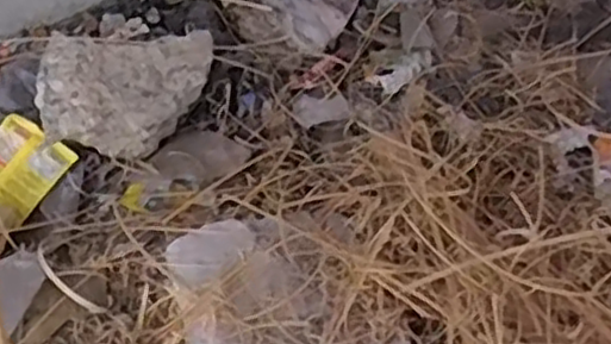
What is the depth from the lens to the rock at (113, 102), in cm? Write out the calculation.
Edge pixels: (36, 81), (207, 81)
True span across the line of sight ≈ 22.0 cm
Span in the image = 207 - 36 = 171 px
Focal length ≈ 830 px
Distance = focal length × true span / span in the image = 830 × 22.0 / 171 = 106.8 cm
